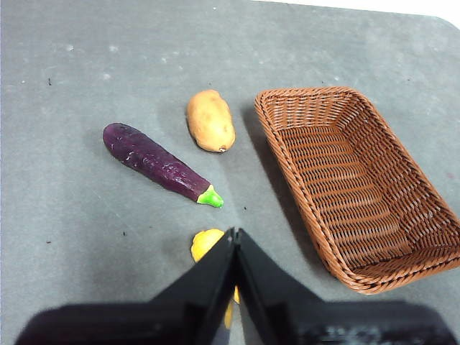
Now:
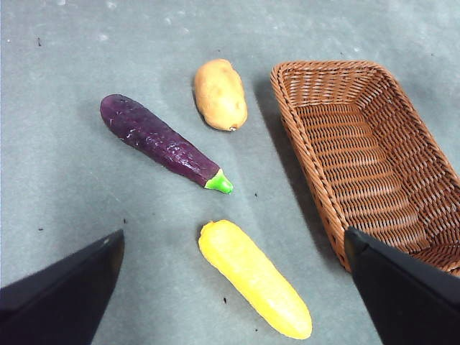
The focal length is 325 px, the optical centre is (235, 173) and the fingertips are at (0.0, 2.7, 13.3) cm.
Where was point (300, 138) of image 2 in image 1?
[282, 154]
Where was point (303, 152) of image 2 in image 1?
[285, 167]
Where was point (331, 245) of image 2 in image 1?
[317, 252]
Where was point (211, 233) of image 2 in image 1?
[202, 240]
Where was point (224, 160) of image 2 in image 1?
[215, 178]
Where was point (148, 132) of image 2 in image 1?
[145, 154]
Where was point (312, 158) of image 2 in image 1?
[293, 171]
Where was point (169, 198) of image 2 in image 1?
[165, 212]
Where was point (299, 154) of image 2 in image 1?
[282, 170]
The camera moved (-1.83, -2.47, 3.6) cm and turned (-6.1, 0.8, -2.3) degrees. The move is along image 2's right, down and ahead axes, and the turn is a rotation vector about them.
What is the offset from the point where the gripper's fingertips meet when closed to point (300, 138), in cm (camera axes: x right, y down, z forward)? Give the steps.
In image 1: (282, 154)
Lens distortion: small
Corrected for the turn = (282, 154) rotated by (6.1, -0.8, 2.3) degrees = (279, 121)
Disparity in x = 279 - 300 = -21 px
Pixels from centre = 279 - 235 = 44 px
Depth = (focal length * move right - pixels from centre * move ahead) / disparity = (325 * (-1.83) - 44 * 3.6) / (-21) = (-594.75 - 158.4) / (-21) = -753.15 / (-21) = 35.9 cm
Right of the camera = (x - centre x) * depth / focal length = (300 - 235) * 35.9 / 325 = 7.2 cm
Down from the camera = (y - centre y) * depth / focal length = (138 - 173) * 35.9 / 325 = -3.9 cm
Offset = (right, down, depth) - fingertips = (7.2, -3.9, 35.9) - (0.0, 2.7, 13.3) = (7.2, -6.6, 22.6) cm
Between the fingers? no
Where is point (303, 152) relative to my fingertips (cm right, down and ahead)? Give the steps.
In image 1: (285, 167)
Lens distortion: small
Corrected for the turn = (285, 167) rotated by (6.1, -0.8, 2.3) degrees = (282, 134)
Disparity in x = 282 - 303 = -21 px
Pixels from centre = 282 - 235 = 47 px
Depth = (focal length * move right - pixels from centre * move ahead) / disparity = (325 * (-1.83) - 47 * 3.6) / (-21) = (-594.75 - 169.2) / (-21) = -763.95 / (-21) = 36.4 cm
Right of the camera = (x - centre x) * depth / focal length = (303 - 235) * 36.4 / 325 = 7.6 cm
Down from the camera = (y - centre y) * depth / focal length = (152 - 173) * 36.4 / 325 = -2.4 cm
Offset = (right, down, depth) - fingertips = (7.6, -2.4, 36.4) - (0.0, 2.7, 13.3) = (7.6, -5.1, 23.1) cm
Between the fingers? no
